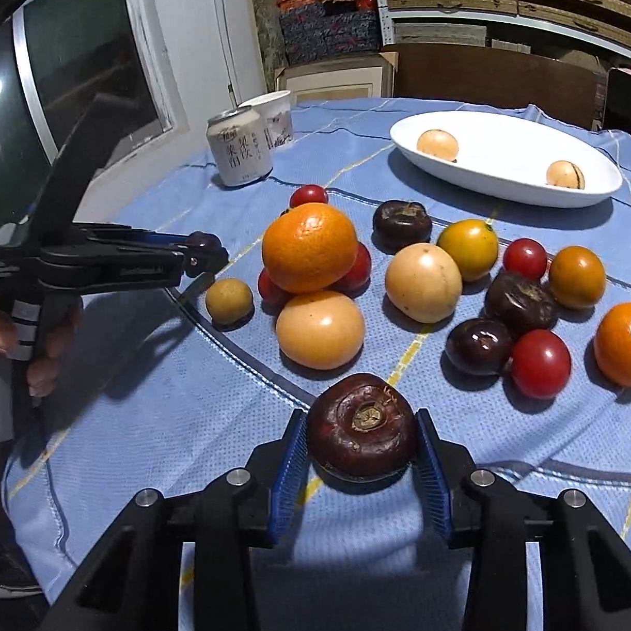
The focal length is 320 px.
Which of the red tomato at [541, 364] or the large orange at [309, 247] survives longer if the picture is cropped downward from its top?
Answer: the red tomato
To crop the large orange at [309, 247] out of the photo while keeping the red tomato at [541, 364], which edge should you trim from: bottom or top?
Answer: top
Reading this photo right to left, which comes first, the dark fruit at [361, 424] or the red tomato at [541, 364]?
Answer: the red tomato
